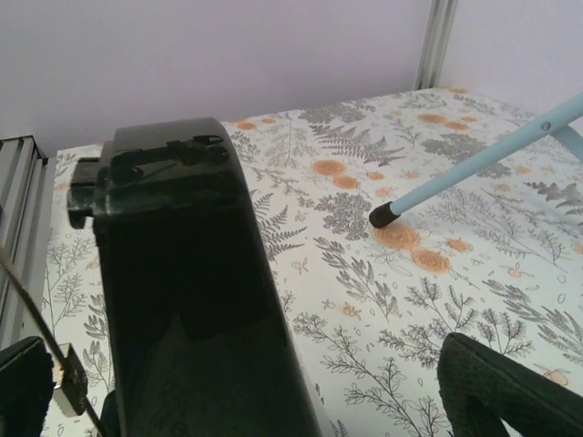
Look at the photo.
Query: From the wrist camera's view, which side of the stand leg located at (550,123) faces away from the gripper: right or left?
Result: right
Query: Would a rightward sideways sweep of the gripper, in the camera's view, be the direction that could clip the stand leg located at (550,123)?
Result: yes
